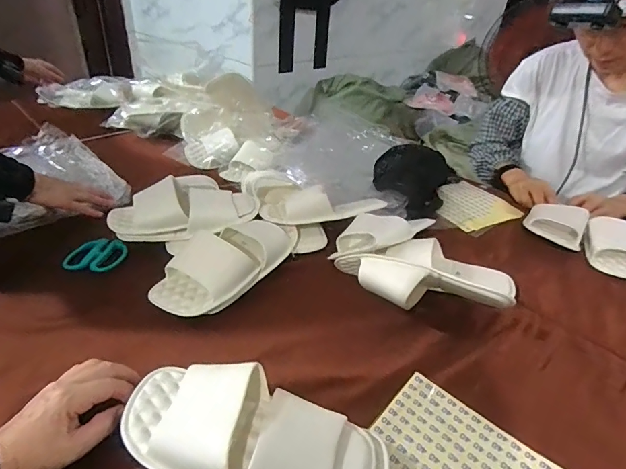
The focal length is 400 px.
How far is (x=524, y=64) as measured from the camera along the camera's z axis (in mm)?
1000

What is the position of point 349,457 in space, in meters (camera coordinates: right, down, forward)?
(0.032, 0.200, 0.358)

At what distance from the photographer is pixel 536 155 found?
1018mm

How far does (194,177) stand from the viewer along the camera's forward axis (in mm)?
811

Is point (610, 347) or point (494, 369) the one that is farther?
point (610, 347)

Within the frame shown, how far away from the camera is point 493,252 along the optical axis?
721 mm

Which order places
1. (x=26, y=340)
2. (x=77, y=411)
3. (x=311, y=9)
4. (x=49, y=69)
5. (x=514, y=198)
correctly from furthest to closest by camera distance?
1. (x=311, y=9)
2. (x=49, y=69)
3. (x=514, y=198)
4. (x=26, y=340)
5. (x=77, y=411)

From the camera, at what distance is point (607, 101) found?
0.88m

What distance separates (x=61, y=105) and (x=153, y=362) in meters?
1.16

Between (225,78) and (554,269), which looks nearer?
(554,269)

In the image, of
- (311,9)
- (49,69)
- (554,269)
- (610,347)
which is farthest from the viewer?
(311,9)

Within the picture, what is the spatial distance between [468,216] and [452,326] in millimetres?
339

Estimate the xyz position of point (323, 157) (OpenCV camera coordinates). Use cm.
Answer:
(2.5, -18.4, 94.3)

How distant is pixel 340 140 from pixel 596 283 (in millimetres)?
616

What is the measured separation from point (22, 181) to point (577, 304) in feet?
2.93

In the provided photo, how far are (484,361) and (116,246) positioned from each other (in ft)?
1.87

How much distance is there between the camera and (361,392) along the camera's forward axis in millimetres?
453

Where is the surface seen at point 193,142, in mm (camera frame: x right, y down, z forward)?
(-295, -227, 976)

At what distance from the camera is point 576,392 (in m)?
0.48

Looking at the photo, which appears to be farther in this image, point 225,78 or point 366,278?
point 225,78

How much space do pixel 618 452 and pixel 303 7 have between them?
211.0 centimetres

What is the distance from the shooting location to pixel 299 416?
36.9 centimetres

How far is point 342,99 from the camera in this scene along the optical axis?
2.13 metres
